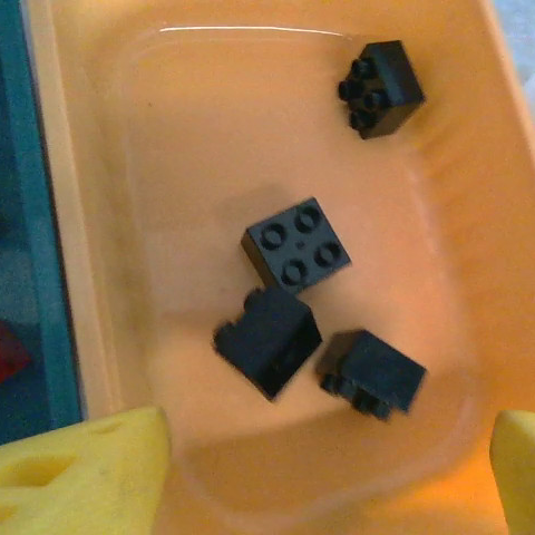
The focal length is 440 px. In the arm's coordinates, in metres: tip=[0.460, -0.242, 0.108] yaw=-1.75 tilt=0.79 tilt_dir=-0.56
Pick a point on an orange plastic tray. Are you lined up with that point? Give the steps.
Orange plastic tray: pixel (201, 134)
Going straight down, the gripper lands at: (252, 413)
Gap right in the picture ≈ -0.029 m
Gap up in the picture ≈ 0.116 m
Picture right, in the arm's axes = (cos(yaw), sin(yaw)) = (cos(-1.75), sin(-1.75)) = (-0.178, -0.984)
Picture up, in the arm's axes = (-sin(yaw), cos(yaw)) = (0.984, -0.178)
Move = gap right × picture right + gap up × picture up = -0.029 × (-0.178, -0.984) + 0.116 × (0.984, -0.178) = (0.119, 0.008) m
Goal = tip + move = (0.460, -0.242) + (0.119, 0.008) = (0.579, -0.234) m
Length of the move = √(0.119² + 0.008²) = 0.119 m
Lined up (within 0.02 m)? 0.119 ≥ 0.02, so no
